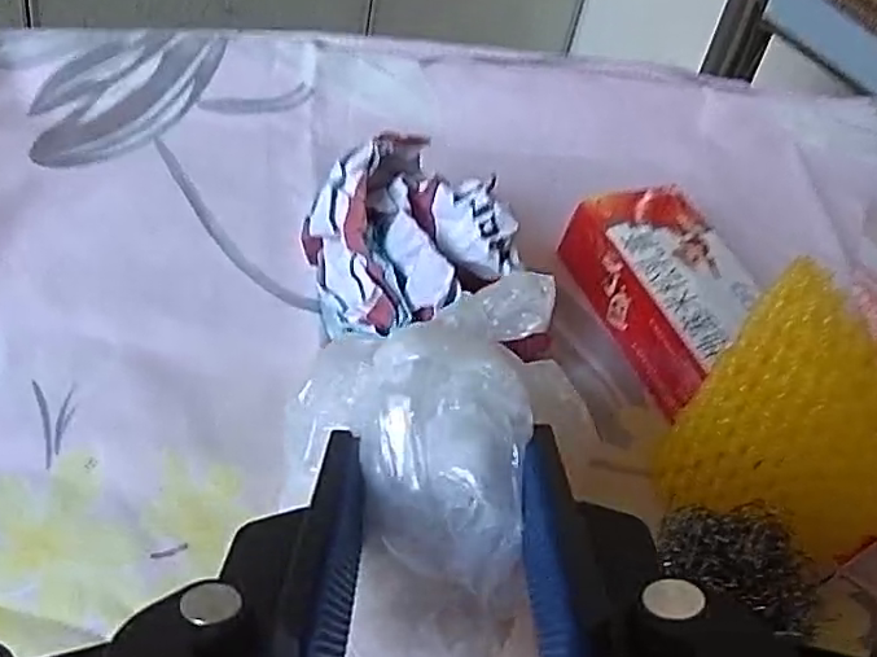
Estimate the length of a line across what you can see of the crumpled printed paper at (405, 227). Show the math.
Physical span: about 5.2 cm
Edges: (314, 271), (496, 185)
Span in pixels = sqrt((496 - 314)^2 + (271 - 185)^2) = 201 px
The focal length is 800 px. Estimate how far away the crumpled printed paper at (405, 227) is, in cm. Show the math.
Depth = focal length * physical span / span in pixels = 800 * 5.2 / 201 = 20.7 cm
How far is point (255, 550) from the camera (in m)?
0.092
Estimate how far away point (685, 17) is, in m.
1.010
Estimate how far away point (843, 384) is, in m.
0.147
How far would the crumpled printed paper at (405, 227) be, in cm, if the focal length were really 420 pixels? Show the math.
Depth = focal length * physical span / span in pixels = 420 * 5.2 / 201 = 10.9 cm
